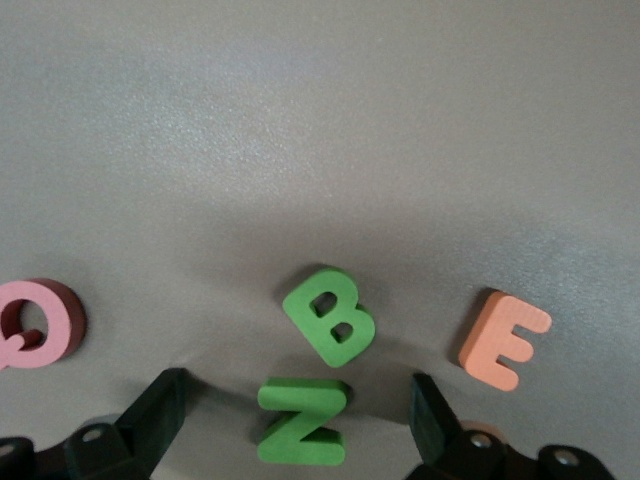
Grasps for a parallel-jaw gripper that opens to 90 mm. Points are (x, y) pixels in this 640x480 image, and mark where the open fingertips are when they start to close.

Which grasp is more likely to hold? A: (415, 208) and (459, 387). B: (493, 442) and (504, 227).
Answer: B

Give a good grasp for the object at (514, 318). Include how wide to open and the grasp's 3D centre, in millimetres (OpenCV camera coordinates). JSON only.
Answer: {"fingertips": [[444, 312], [551, 361]], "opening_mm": 43, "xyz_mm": [63, 33, 138]}

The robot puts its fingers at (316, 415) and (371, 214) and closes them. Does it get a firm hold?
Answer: No

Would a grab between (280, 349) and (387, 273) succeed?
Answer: Yes

